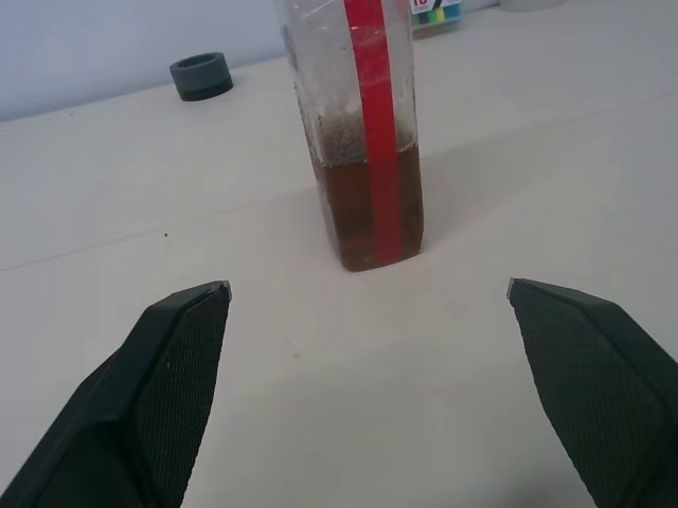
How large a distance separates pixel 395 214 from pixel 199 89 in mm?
402

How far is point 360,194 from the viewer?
0.615ft

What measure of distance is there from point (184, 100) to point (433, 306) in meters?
0.447

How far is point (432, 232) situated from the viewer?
0.228m

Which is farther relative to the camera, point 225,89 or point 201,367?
point 225,89

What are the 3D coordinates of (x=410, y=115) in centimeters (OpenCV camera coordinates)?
(3.0, -5.9, 17.6)

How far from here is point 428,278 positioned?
0.663 ft

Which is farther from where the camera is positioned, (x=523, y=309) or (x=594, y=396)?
(x=523, y=309)

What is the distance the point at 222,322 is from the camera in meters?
0.099

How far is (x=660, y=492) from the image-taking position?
60 millimetres

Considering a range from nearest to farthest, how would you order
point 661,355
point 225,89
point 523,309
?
1. point 661,355
2. point 523,309
3. point 225,89

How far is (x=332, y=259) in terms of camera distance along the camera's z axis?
22.6 centimetres

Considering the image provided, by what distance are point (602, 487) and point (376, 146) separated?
0.462 feet

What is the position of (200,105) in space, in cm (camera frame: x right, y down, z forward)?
(-16.1, -17.4, 48.2)

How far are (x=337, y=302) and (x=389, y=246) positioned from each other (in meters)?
0.037

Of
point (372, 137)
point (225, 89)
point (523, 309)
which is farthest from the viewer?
point (225, 89)

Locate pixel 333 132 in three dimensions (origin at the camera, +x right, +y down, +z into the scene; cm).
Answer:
(-0.3, -5.1, 17.4)

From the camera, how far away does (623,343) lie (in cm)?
6.6

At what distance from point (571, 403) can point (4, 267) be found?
1.097ft

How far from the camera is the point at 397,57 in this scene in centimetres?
16.1

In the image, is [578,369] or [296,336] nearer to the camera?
[578,369]

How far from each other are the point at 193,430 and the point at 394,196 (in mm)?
139

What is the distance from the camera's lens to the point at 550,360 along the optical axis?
0.278 feet
